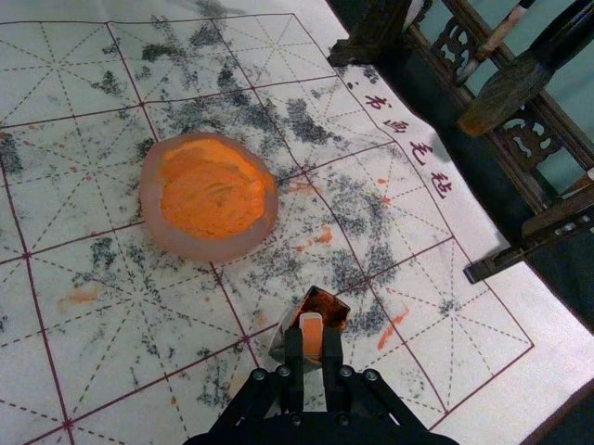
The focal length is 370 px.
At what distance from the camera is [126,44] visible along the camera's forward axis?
1.030ft

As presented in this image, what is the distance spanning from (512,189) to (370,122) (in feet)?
0.506

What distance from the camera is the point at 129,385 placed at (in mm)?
197

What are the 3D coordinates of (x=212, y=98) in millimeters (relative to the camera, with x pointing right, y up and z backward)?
(-71, 106, -313)

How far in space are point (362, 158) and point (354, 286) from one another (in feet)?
0.381

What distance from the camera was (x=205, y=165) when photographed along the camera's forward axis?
263 mm

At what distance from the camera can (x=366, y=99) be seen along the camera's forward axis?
0.365 m

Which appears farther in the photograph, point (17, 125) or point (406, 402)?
point (17, 125)

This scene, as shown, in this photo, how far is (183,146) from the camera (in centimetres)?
26.4

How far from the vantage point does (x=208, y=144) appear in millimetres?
270

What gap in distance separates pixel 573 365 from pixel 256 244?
0.255 m

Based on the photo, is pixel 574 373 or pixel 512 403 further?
pixel 574 373

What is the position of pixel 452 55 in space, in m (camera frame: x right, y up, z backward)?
(0.139, 0.148, -0.319)

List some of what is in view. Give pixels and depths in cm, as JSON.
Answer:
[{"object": "small pale block", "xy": [312, 319], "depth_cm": 15.8}, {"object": "open box", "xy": [327, 302], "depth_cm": 19.1}]

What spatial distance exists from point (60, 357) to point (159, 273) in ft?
0.220

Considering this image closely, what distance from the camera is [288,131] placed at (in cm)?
31.8

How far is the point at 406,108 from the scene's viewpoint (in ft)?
1.229

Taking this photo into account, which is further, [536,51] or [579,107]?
[579,107]
